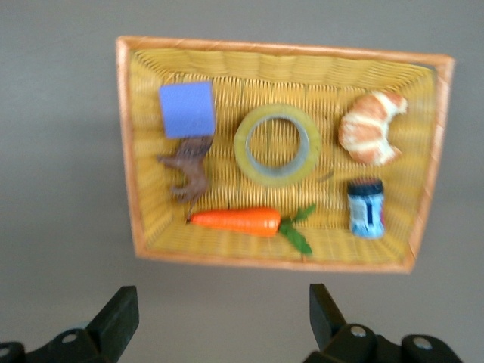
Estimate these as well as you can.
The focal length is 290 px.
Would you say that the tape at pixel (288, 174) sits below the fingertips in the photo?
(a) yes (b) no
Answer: b
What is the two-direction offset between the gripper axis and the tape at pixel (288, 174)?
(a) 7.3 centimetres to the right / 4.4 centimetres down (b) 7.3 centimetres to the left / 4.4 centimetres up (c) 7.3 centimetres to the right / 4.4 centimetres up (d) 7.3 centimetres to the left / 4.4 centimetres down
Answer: c
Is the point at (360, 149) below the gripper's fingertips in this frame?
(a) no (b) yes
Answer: a
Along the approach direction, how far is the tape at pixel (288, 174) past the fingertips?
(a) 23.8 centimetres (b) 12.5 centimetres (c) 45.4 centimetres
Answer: a
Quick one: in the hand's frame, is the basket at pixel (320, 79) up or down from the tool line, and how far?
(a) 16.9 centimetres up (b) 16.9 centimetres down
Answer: a
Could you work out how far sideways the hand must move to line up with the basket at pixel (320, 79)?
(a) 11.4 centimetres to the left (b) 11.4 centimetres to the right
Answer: b
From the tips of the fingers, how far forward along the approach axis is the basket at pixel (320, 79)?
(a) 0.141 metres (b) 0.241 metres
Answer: b
